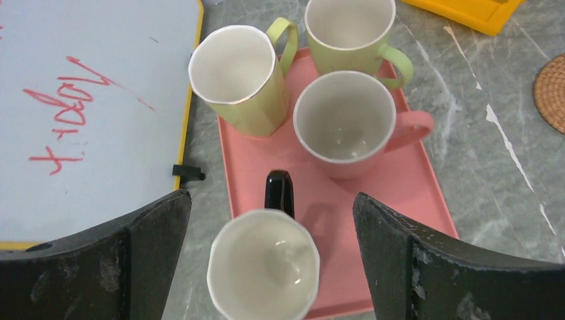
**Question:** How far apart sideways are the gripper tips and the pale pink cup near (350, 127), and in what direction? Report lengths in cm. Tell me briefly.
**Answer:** I'd say 7.8 centimetres right.

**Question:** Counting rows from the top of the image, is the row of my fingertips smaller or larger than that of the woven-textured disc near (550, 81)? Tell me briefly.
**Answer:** The row number is larger for the fingertips.

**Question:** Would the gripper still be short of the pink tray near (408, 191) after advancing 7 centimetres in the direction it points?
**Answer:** Yes.

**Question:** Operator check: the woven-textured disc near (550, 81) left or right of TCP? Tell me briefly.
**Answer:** Right, as far as I can tell.

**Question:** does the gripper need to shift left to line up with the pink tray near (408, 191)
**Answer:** No.

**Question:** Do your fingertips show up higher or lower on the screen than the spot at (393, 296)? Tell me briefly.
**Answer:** The fingertips are higher in the picture.

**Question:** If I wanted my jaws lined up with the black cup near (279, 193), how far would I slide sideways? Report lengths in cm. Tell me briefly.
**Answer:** Approximately 0.4 centimetres right.

